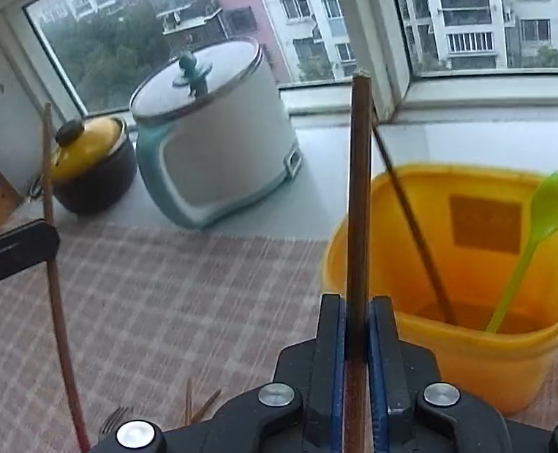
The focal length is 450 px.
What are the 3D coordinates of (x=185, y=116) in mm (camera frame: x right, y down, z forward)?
(-97, -109, 443)

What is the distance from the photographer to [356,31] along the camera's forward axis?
1.606ft

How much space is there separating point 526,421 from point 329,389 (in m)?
0.26

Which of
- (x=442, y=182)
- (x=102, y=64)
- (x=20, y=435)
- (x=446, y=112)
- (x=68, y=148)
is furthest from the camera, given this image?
(x=102, y=64)

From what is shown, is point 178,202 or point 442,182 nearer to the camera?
point 442,182

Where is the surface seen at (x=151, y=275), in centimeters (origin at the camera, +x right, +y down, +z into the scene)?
(-15.0, 5.8, 51.4)

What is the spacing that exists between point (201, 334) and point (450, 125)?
1.222 ft

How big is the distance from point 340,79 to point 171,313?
394 mm

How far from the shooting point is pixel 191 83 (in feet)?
1.56

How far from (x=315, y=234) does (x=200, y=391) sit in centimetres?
19.7

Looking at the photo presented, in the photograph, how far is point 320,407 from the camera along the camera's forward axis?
0.262 ft

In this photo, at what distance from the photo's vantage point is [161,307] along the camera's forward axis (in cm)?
47.2

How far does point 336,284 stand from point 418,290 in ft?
0.38

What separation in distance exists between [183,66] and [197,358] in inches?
12.12

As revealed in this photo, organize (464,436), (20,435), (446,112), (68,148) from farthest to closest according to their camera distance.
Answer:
(68,148)
(446,112)
(20,435)
(464,436)

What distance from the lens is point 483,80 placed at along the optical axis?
1.677ft

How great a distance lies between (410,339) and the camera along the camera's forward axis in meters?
0.20

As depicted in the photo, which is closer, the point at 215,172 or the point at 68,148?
the point at 215,172

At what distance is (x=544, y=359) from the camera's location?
19.5cm

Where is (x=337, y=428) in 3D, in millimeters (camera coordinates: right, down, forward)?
(10, 38, 77)

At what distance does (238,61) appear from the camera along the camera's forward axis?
47.3 centimetres

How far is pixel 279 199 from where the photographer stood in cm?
52.6
